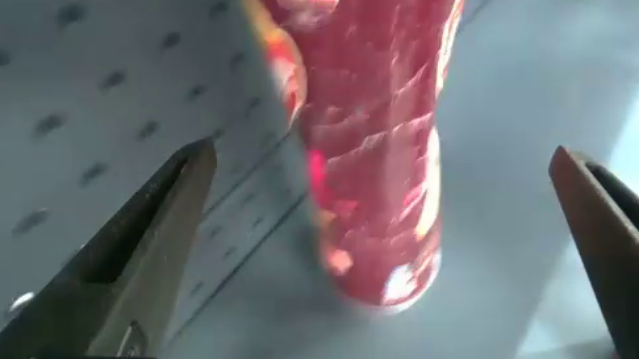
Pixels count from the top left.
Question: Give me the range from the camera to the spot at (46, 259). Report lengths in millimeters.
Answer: It's roughly 156 mm from the lens.

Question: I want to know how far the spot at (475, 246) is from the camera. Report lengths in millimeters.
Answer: It's about 247 mm away.

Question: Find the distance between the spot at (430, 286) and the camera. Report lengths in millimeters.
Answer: Estimated at 235 mm.

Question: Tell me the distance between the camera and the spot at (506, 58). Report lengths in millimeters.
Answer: The depth is 350 mm.

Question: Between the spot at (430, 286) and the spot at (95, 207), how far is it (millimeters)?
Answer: Approximately 168 mm.

